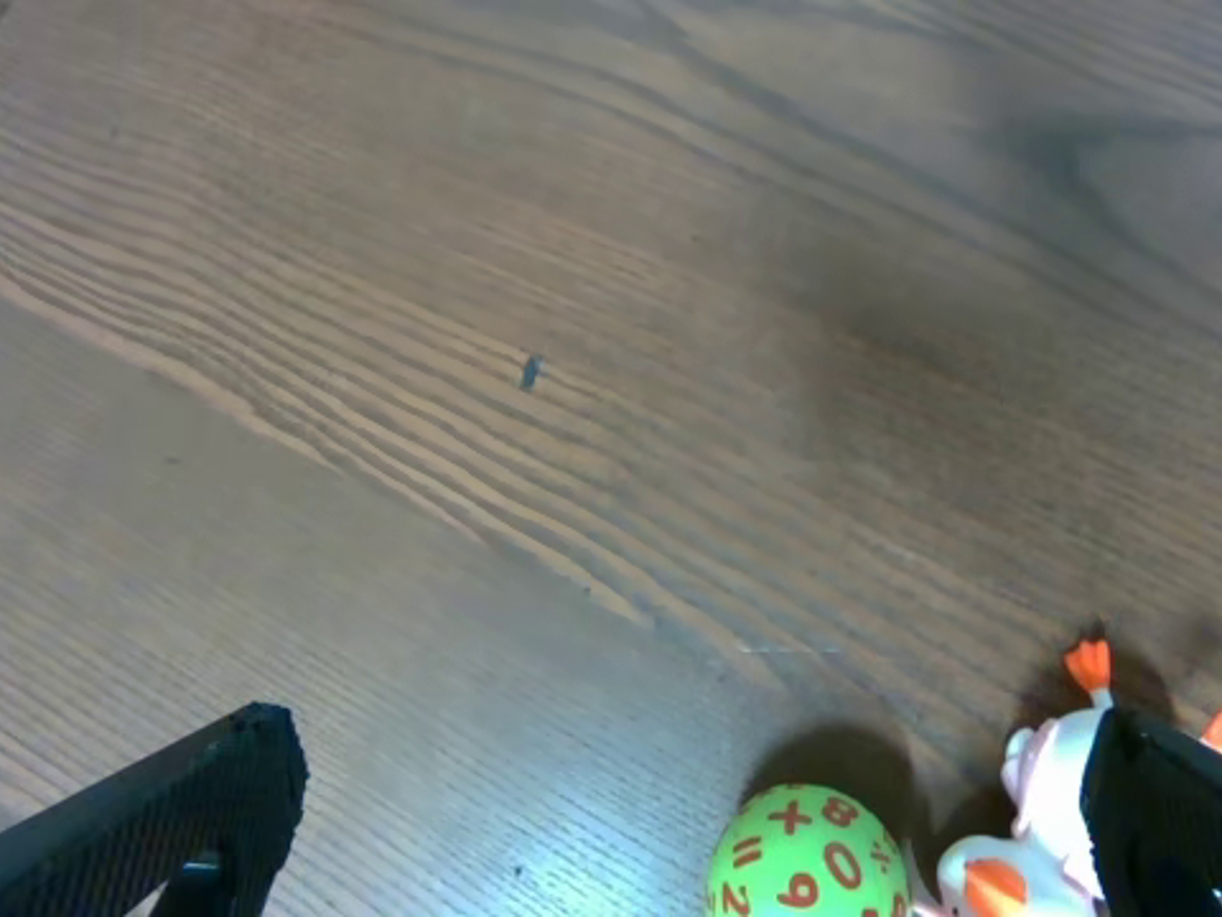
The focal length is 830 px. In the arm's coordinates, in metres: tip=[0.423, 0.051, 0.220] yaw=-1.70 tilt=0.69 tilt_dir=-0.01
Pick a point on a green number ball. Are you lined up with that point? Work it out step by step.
Green number ball: pixel (813, 862)
Where the gripper would land if lowered straight down: (732, 683)
Error right in the image ≈ 0.027 m
Error up in the image ≈ -0.051 m
Image right, in the arm's axes = (cos(yaw), sin(yaw)) = (cos(-1.70), sin(-1.70)) = (-0.129, -0.992)
Image up, in the arm's axes = (-sin(yaw), cos(yaw)) = (0.992, -0.129)
Move = error right × image right + error up × image up = 0.027 × (-0.129, -0.992) + (-0.051) × (0.992, -0.129) = (-0.054, -0.020) m
Target = tip + move = (0.423, 0.051) + (-0.054, -0.020) = (0.369, 0.031) m
Distance to move = √((-0.054)² + (-0.020)²) = 0.058 m
Lined up (within 0.02 m)? 0.058 ≥ 0.02, so no
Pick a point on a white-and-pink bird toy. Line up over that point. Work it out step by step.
White-and-pink bird toy: pixel (1042, 803)
Where the gripper would land if lowered straight down: (732, 683)
Error right in the image ≈ 0.100 m
Error up in the image ≈ -0.035 m
Image right, in the arm's axes = (cos(yaw), sin(yaw)) = (cos(-1.70), sin(-1.70)) = (-0.129, -0.992)
Image up, in the arm's axes = (-sin(yaw), cos(yaw)) = (0.992, -0.129)
Move = error right × image right + error up × image up = 0.100 × (-0.129, -0.992) + (-0.035) × (0.992, -0.129) = (-0.048, -0.095) m
Target = tip + move = (0.423, 0.051) + (-0.048, -0.095) = (0.375, -0.044) m
Distance to move = √((-0.048)² + (-0.095)²) = 0.106 m
Already lined up (within 0.02 m)? 0.106 ≥ 0.02, so no
